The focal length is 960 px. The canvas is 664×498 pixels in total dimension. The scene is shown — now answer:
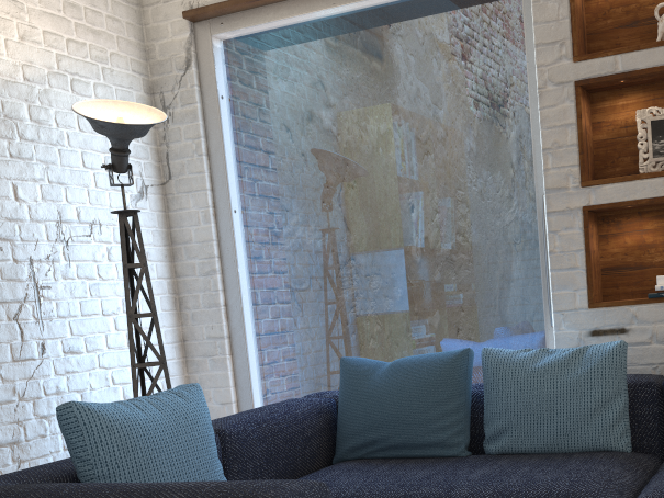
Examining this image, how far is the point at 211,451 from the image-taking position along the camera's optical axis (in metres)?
2.64

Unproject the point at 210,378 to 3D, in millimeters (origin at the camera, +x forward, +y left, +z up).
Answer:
(4479, 567, -601)

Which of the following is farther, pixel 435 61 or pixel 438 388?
pixel 435 61

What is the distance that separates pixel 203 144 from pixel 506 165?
1388 mm

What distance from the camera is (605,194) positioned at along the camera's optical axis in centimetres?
351

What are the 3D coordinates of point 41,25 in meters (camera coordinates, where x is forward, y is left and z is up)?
(4.05, 1.11, 0.83)

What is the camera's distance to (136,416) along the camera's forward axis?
2.44 metres

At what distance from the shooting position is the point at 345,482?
299 cm

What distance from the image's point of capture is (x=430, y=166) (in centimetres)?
411

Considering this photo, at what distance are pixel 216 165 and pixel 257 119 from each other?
0.89 feet

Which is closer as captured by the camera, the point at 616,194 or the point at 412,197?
the point at 616,194

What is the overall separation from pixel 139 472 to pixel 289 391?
2.05 metres

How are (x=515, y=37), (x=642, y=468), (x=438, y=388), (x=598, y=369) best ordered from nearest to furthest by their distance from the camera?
1. (x=642, y=468)
2. (x=598, y=369)
3. (x=438, y=388)
4. (x=515, y=37)

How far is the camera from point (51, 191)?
395 centimetres

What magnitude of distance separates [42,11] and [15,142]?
22.5 inches

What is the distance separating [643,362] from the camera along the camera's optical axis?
342cm

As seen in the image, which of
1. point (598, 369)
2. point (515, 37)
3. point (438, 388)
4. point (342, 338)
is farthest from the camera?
point (342, 338)

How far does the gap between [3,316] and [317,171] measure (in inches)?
57.7

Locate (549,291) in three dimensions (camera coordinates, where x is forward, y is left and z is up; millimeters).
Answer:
(3736, -848, -159)

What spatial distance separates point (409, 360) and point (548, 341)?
0.66 meters

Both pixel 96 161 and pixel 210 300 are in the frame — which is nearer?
pixel 96 161

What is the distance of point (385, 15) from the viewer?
4.21 m

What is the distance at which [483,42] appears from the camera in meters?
4.02
